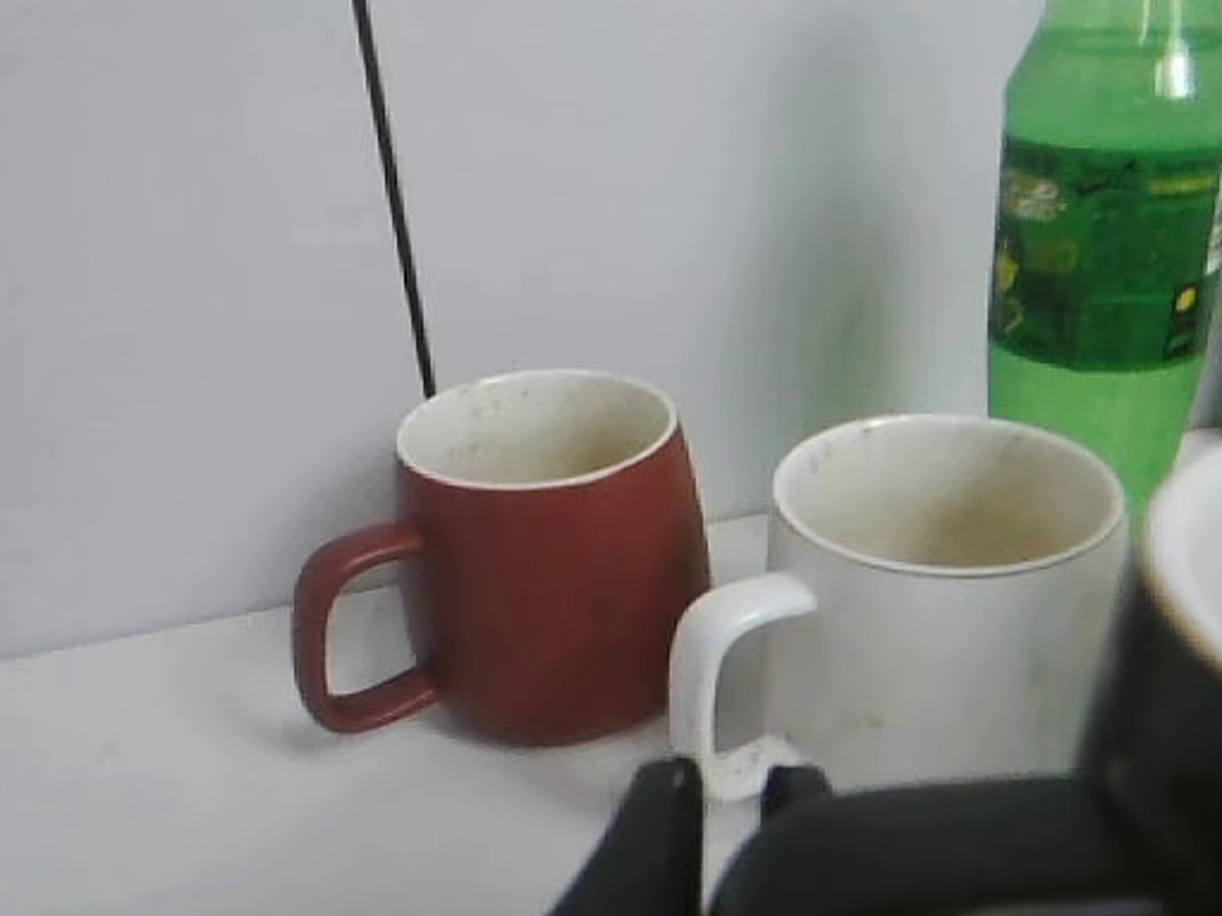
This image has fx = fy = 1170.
object width the dark red mug at x=536, y=548 (centimetres) = 10.6
which nearer the dark red mug at x=536, y=548 or the white mug at x=943, y=599 = white mug
